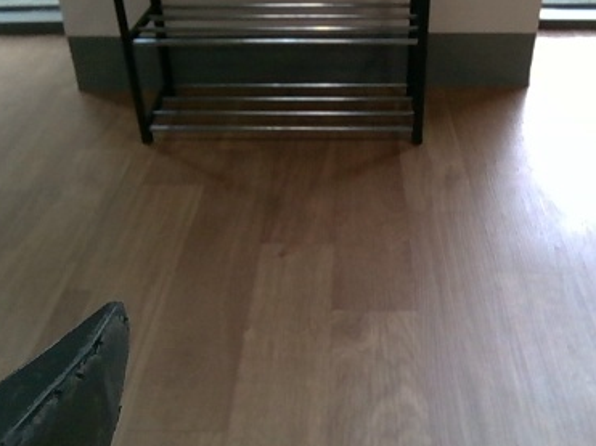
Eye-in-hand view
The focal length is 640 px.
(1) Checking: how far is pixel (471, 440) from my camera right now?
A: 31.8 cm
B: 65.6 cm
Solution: B
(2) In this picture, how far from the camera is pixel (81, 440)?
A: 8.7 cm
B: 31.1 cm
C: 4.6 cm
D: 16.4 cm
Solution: A
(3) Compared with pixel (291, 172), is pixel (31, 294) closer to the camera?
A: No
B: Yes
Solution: B
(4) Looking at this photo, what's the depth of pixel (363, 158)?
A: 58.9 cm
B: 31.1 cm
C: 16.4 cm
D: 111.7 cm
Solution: D
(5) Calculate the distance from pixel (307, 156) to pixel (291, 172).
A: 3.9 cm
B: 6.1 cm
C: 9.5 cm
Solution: B
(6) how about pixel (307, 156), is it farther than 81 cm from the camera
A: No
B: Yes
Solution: B
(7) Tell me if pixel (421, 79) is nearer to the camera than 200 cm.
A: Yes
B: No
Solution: A
